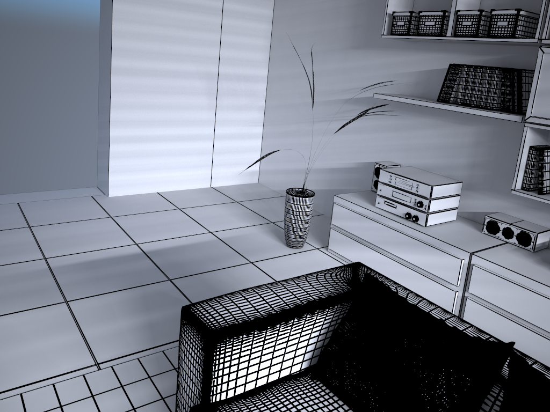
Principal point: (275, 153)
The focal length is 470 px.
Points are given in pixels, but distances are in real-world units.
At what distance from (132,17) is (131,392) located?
3.16 m

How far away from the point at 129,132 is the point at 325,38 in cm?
200

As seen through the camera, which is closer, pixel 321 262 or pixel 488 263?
pixel 488 263

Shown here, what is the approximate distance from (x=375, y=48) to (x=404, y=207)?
4.71 ft

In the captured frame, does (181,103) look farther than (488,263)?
Yes

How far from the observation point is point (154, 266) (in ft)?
10.2

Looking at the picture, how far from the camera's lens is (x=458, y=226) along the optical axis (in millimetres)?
3083

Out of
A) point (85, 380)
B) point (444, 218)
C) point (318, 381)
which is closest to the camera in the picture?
point (318, 381)

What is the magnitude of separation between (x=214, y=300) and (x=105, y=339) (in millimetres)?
942

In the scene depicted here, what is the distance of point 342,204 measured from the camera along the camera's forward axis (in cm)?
346

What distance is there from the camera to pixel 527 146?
2670 millimetres

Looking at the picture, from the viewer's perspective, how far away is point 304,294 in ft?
5.86

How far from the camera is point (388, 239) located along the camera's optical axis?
3093 mm

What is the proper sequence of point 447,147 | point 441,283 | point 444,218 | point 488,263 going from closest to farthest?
1. point 488,263
2. point 441,283
3. point 444,218
4. point 447,147

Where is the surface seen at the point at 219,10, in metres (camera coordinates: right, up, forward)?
(-0.54, 1.40, 4.62)

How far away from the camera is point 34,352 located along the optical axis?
2.16m

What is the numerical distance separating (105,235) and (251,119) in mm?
2124

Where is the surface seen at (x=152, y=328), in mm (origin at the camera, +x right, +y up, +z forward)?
(-627, -899, 2428)

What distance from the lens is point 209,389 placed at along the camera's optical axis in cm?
153

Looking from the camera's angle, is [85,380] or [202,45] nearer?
[85,380]

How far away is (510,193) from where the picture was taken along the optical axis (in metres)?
3.00

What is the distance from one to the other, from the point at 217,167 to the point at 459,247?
286 centimetres

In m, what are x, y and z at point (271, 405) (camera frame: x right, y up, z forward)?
(-0.01, -0.83, 1.57)
